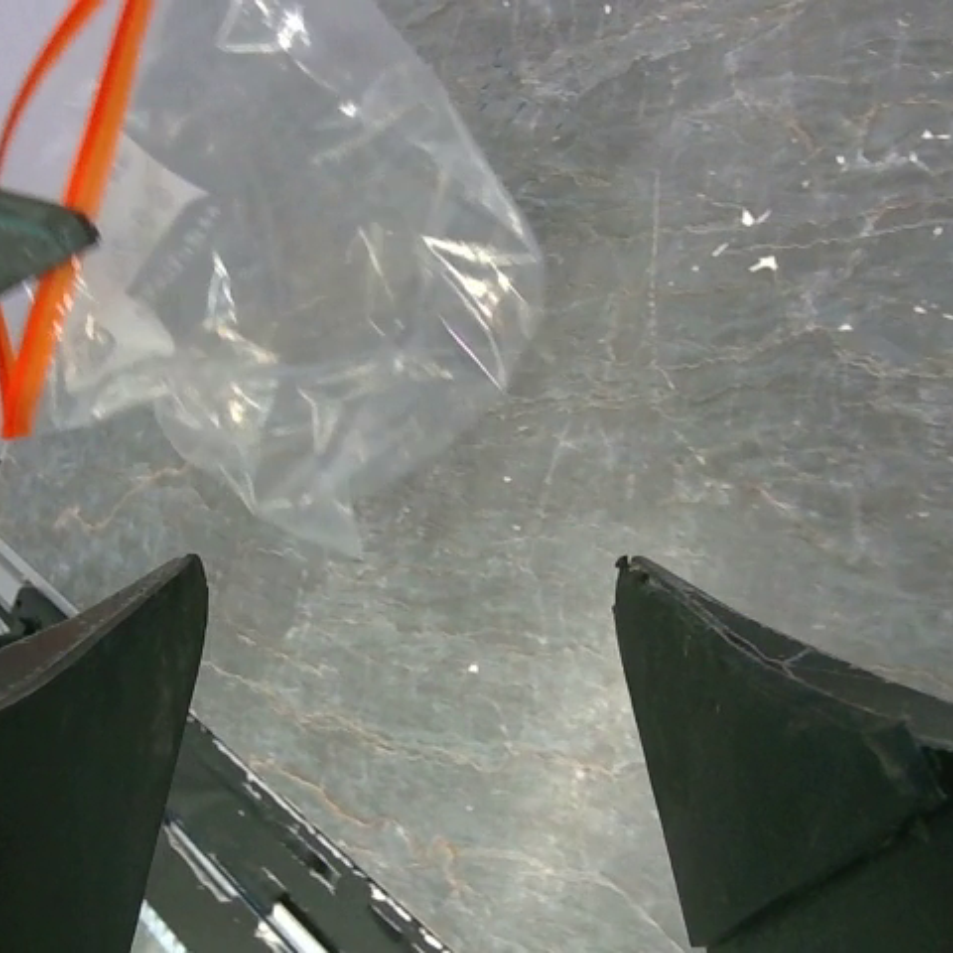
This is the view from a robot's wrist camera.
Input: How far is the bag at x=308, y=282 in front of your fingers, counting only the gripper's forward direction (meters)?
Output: 0.344
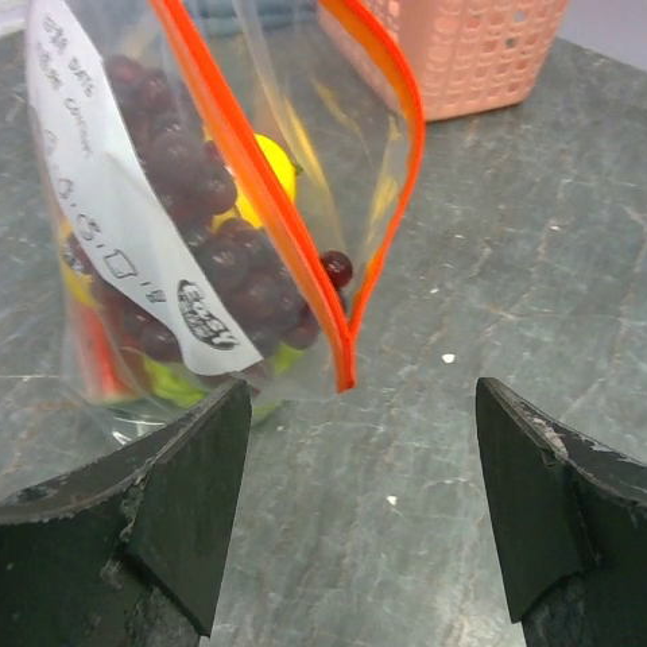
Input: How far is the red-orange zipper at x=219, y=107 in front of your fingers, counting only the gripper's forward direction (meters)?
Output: 0.050
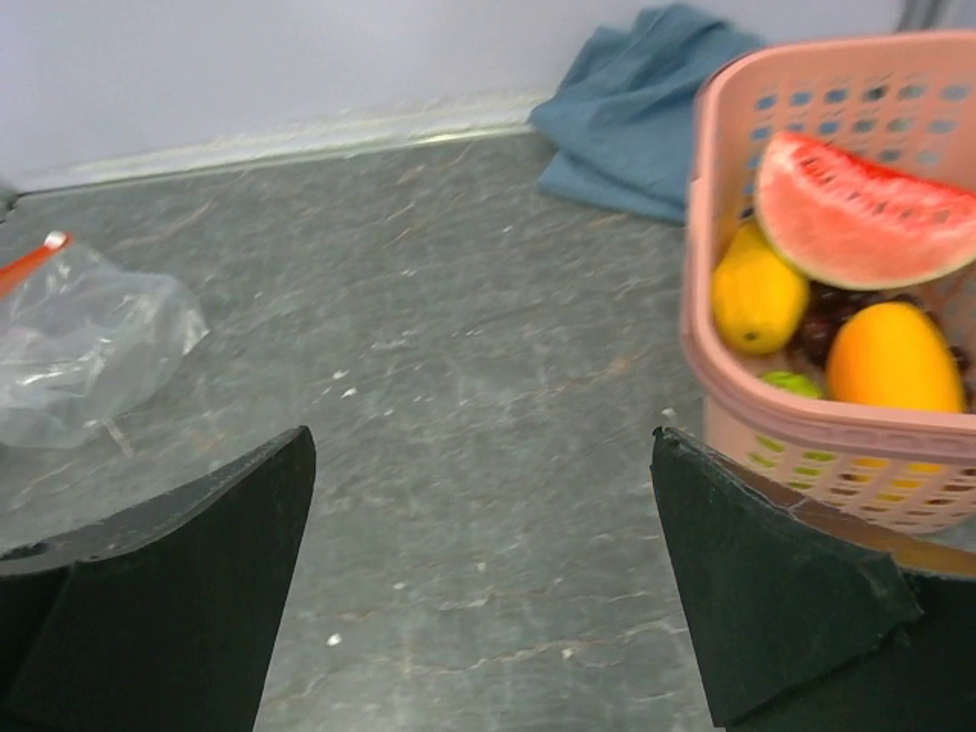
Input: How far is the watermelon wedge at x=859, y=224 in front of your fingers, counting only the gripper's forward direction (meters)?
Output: 0.233
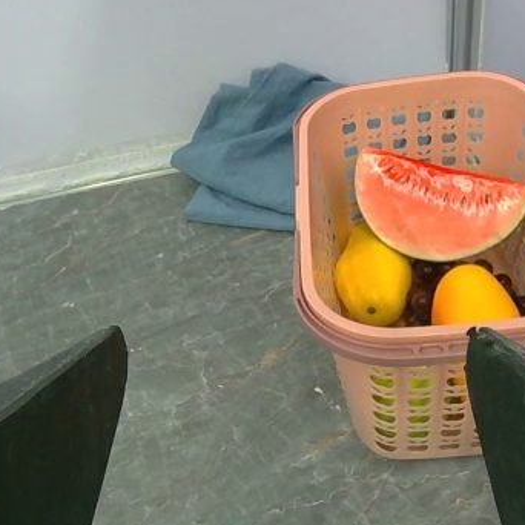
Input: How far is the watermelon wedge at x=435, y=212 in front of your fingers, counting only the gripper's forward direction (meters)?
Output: 0.267
